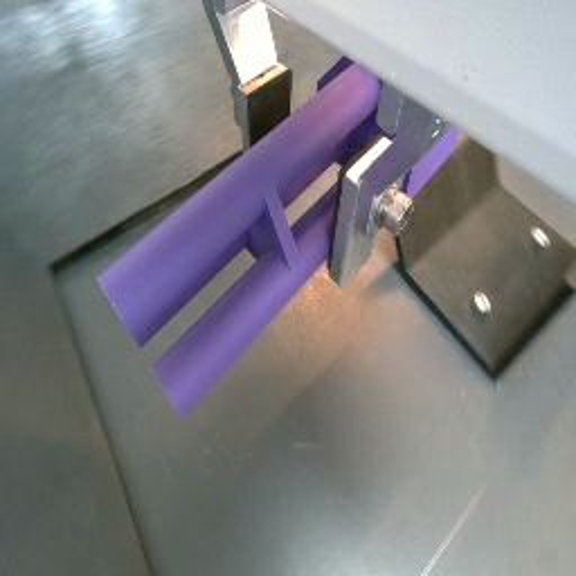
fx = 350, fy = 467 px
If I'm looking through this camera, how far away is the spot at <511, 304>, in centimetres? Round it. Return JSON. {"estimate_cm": 24}
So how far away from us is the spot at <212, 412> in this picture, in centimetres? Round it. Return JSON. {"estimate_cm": 21}
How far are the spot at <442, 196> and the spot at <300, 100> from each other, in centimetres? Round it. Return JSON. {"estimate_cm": 14}
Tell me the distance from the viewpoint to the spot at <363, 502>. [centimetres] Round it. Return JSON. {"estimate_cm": 19}
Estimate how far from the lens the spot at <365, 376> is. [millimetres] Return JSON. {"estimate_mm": 222}
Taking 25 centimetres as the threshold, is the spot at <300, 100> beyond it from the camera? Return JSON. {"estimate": true}
